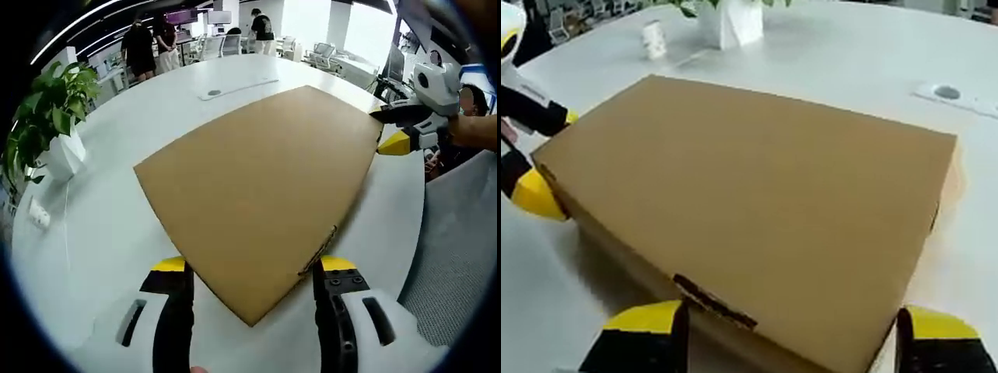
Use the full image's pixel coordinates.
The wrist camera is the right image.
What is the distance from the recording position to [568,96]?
2.019ft

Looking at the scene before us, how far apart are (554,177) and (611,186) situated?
6.2 cm

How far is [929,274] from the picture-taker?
0.199m

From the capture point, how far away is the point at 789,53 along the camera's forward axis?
577 mm

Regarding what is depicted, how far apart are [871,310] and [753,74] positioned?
0.474 metres

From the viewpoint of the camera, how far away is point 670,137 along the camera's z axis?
203 mm

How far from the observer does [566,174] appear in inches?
7.91

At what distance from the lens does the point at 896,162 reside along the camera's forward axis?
145 mm

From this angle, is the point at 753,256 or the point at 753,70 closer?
the point at 753,256

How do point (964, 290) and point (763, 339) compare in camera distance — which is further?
point (964, 290)

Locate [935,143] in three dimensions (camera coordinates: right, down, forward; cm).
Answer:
(9.6, -2.1, 15.0)

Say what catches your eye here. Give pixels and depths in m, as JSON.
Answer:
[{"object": "socket plate", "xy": [949, 90], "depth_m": 0.390}]

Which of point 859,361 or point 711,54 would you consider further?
point 711,54

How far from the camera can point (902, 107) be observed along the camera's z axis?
14.59 inches

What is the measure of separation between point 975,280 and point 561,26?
558.1cm

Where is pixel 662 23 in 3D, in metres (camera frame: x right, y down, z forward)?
(-0.331, -0.579, 1.058)

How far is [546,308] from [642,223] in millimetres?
170

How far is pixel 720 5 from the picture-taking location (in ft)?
1.887
